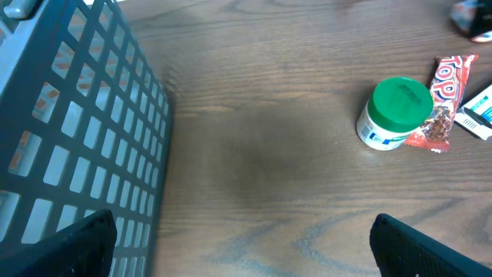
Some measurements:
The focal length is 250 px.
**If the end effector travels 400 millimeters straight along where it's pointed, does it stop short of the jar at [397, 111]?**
no

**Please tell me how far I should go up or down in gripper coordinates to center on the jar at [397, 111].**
down by 2.5 centimeters

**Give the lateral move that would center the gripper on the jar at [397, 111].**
right by 17.2 centimeters

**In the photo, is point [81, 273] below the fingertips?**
yes

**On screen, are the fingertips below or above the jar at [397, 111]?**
below

